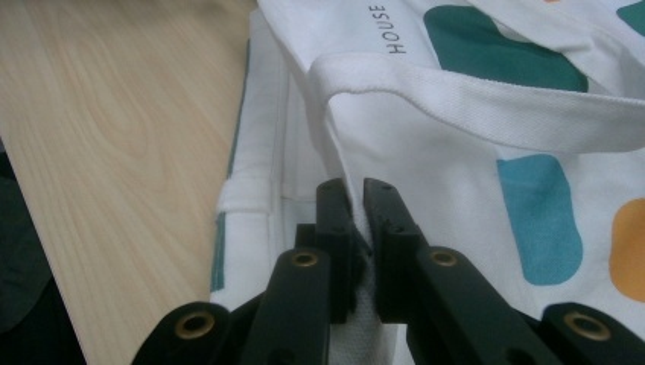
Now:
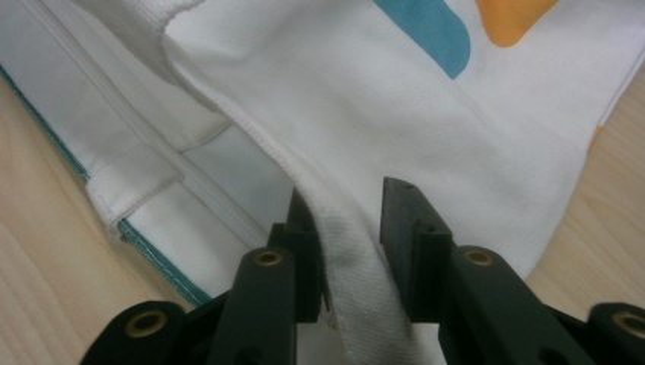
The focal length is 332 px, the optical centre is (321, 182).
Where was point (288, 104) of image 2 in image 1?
hidden
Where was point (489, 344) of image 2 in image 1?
on the gripper
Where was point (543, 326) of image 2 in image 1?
on the gripper
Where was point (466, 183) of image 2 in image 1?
[550, 289]
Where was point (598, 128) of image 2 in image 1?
out of view
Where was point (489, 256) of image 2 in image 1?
on the gripper
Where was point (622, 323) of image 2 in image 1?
on the gripper
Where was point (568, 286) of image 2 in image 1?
out of view
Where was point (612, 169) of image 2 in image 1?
out of view
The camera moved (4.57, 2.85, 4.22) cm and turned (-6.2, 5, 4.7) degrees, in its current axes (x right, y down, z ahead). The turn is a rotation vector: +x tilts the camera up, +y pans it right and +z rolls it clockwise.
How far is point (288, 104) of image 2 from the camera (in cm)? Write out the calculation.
In image 1: hidden, so can't triangulate
Depth ≈ 14.5 cm
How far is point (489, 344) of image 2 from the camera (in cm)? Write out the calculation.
In image 1: it moves with the camera, so can't triangulate
Depth ≈ 5.1 cm
